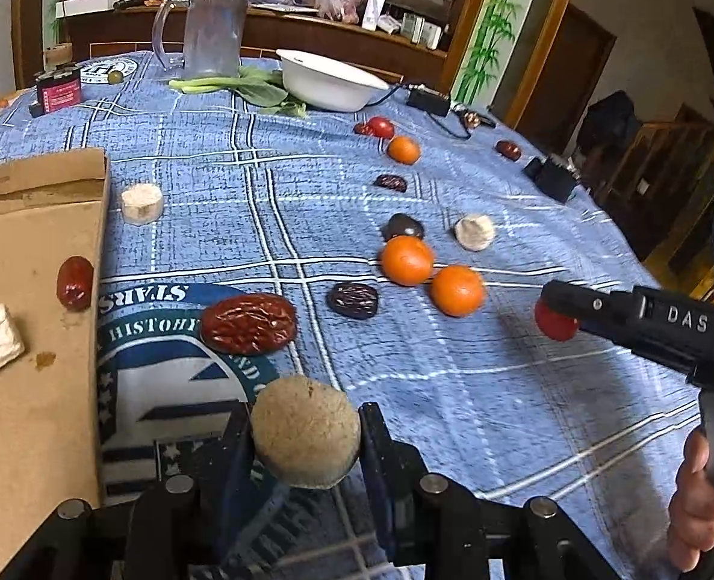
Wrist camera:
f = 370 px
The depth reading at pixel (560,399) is 21 centimetres.
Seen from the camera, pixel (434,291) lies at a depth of 23 centimetres.
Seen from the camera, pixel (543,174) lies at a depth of 48 centimetres.
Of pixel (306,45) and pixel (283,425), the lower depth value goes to pixel (283,425).
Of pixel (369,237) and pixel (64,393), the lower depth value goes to pixel (64,393).
